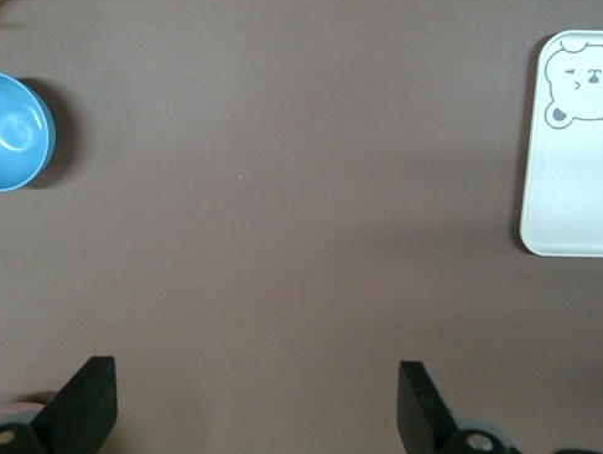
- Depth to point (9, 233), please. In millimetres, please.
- Around 605 millimetres.
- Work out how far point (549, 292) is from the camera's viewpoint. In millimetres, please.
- Point (549, 292) sits about 622 millimetres away.
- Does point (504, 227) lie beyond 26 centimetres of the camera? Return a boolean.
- true
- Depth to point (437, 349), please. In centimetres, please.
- 63.9 centimetres.
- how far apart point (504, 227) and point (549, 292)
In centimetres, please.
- I get 10.5 centimetres.
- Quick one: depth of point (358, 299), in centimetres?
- Around 62.4 centimetres.
